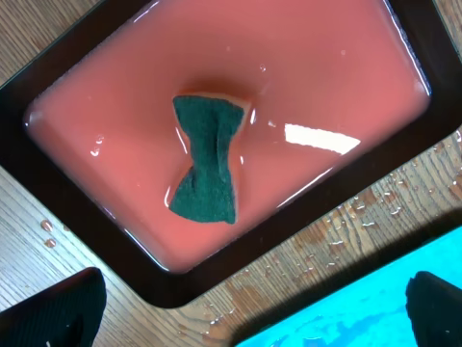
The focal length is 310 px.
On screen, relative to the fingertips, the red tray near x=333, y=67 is higher.
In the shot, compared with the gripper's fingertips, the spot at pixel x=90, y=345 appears lower.
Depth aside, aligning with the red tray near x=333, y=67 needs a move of 5.4 centimeters right and 4.3 centimeters up.
